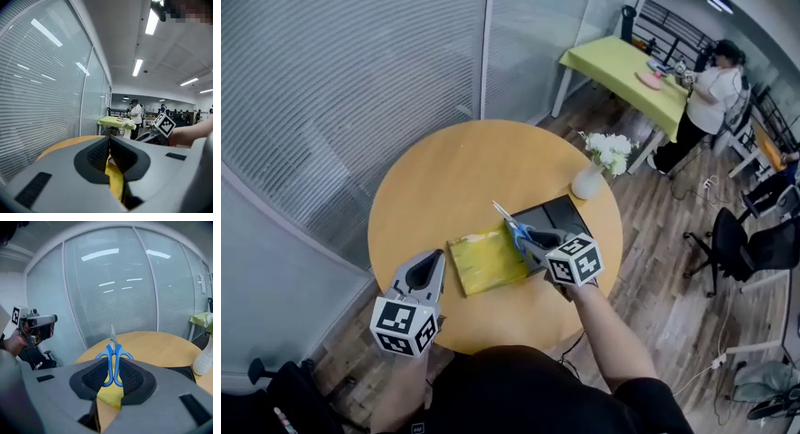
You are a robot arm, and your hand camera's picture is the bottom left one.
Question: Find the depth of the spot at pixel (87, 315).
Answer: It's roughly 31.1 inches from the lens.

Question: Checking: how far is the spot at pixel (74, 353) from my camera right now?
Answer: Its depth is about 40.4 inches.

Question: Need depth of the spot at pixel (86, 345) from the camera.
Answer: 37.0 inches from the camera.

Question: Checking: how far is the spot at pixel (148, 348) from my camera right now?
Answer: It's about 16.1 inches away.

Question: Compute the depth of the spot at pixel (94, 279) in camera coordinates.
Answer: About 25.0 inches from the camera.

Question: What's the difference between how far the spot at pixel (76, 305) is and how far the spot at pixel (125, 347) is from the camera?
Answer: 9.5 inches farther.

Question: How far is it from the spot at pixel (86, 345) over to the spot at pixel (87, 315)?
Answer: Estimated: 17.7 inches.

